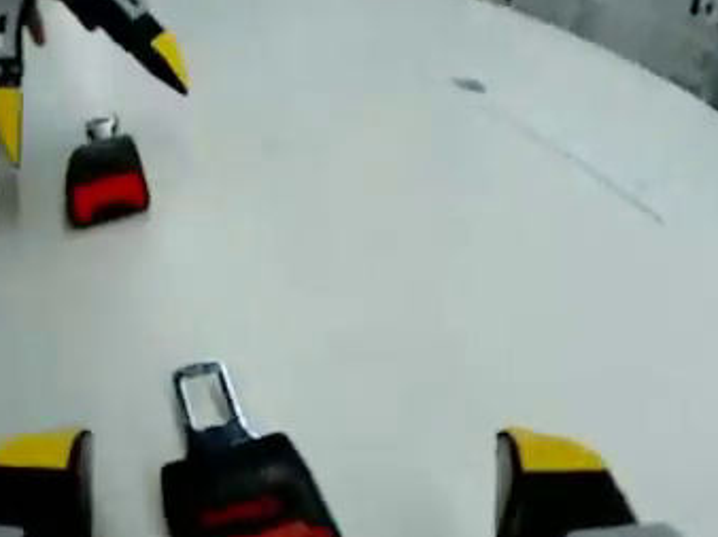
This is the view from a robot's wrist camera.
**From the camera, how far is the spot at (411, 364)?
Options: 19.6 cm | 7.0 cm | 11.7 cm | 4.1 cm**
19.6 cm

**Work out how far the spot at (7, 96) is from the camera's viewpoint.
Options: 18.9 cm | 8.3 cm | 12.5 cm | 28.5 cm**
18.9 cm

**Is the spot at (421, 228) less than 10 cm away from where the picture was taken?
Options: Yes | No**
No

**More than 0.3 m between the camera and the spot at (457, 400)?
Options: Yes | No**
No

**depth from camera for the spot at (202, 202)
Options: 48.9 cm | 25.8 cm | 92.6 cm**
25.8 cm

